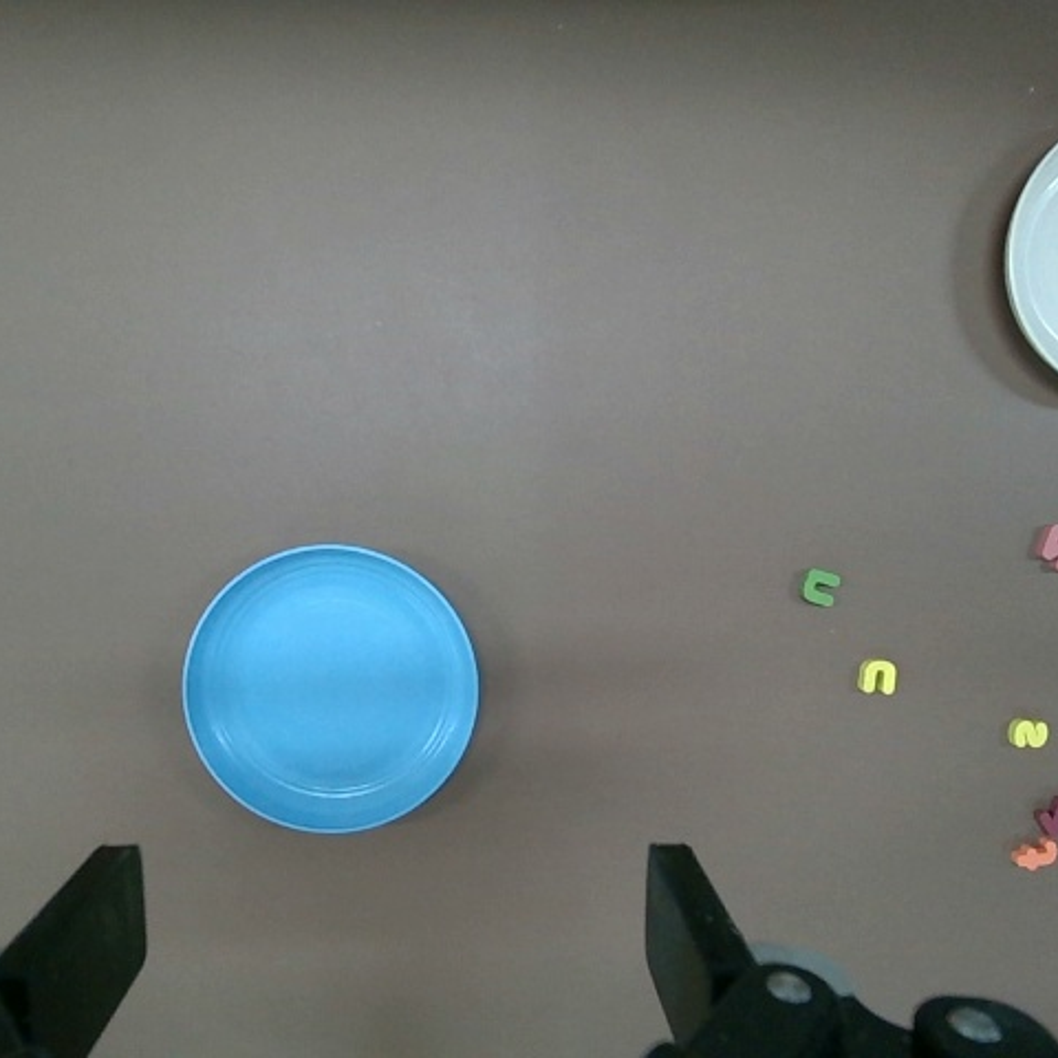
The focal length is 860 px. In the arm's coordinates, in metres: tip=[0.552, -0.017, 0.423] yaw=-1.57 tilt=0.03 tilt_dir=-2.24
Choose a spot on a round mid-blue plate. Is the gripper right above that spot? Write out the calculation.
Round mid-blue plate: at (329, 688)
Where the gripper would land: (423, 563)
Gap right in the picture ≈ -0.067 m
Gap up in the picture ≈ -0.086 m
Picture right, in the arm's axes = (cos(yaw), sin(yaw)) = (cos(-1.57), sin(-1.57)) = (0.001, -1.000)
Picture up, in the arm's axes = (-sin(yaw), cos(yaw)) = (1.000, 0.001)
Move = gap right * picture right + gap up * picture up = -0.067 * (0.001, -1.000) + (-0.086) * (1.000, 0.001) = (-0.086, 0.067) m
Goal = tip + move = (0.552, -0.017) + (-0.086, 0.067) = (0.466, 0.050) m
Length of the move = sqrt((-0.086)^2 + 0.067^2) = 0.109 m
Lined up (within 0.02 m)? 0.109 >= 0.02, so no
